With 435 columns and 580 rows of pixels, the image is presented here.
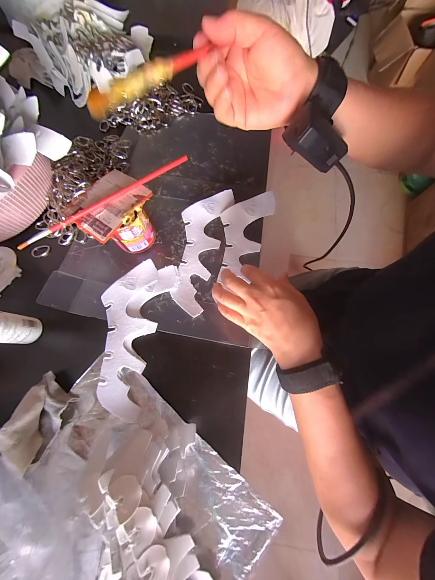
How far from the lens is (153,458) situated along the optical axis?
0.25m

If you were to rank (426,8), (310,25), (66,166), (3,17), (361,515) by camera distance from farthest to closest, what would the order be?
(426,8)
(310,25)
(3,17)
(66,166)
(361,515)

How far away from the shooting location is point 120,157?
401mm

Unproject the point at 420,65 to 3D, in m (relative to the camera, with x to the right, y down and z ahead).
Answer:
(1.147, -1.267, 1.222)

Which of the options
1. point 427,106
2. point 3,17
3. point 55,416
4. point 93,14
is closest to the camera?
point 427,106

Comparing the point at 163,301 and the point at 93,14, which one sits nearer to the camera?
the point at 163,301

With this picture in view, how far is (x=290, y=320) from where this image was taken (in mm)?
222

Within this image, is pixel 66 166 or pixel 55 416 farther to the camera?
pixel 66 166

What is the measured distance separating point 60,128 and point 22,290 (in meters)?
0.46

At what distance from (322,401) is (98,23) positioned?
798mm

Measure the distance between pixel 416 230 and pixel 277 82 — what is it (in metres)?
1.11

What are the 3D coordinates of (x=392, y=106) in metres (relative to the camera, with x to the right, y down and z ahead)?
(0.179, -0.189, 0.222)

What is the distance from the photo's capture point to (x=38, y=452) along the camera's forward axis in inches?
10.40

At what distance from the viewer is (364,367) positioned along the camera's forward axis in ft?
0.89

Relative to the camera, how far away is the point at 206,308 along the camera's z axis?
323 mm

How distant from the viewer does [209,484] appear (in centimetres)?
26.0

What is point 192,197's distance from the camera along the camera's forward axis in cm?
37.9

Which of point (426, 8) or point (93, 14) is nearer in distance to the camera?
point (93, 14)

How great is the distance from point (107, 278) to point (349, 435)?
364mm

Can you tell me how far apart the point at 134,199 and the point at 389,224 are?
4.721ft

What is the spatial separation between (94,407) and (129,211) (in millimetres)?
267

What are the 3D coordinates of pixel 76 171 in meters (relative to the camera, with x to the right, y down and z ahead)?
(-0.236, -0.198, 0.362)

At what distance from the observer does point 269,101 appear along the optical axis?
21.3 cm
